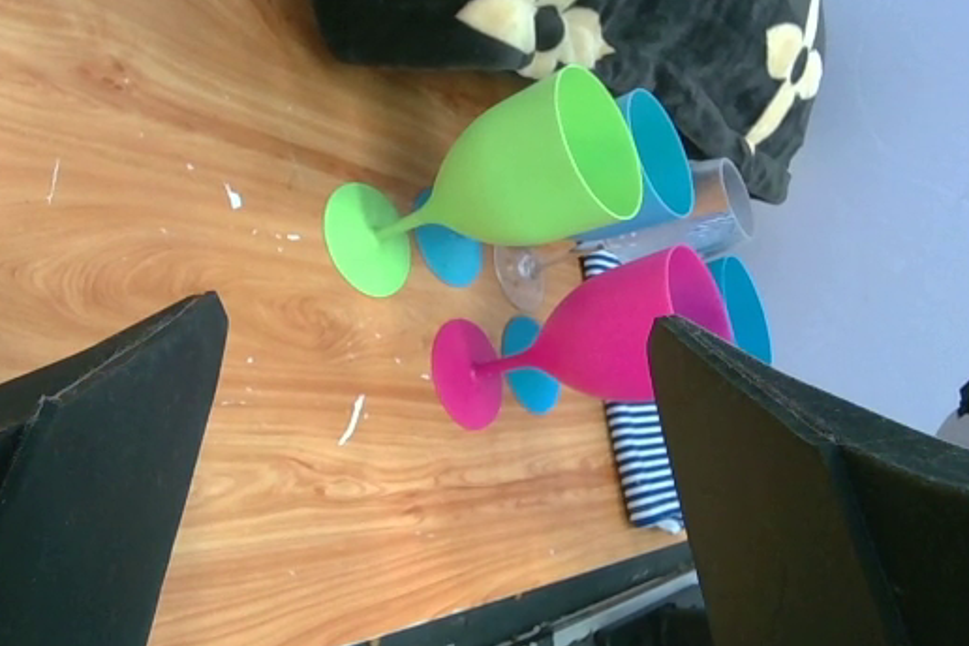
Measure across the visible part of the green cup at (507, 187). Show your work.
True size ~ 18.4 cm
Opposite edges: (341, 271), (626, 128)
Apparent size = sqrt((626 - 341)**2 + (271 - 128)**2) = 319 px
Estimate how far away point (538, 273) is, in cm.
60.1
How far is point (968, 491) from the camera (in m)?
0.064
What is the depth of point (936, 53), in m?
0.807
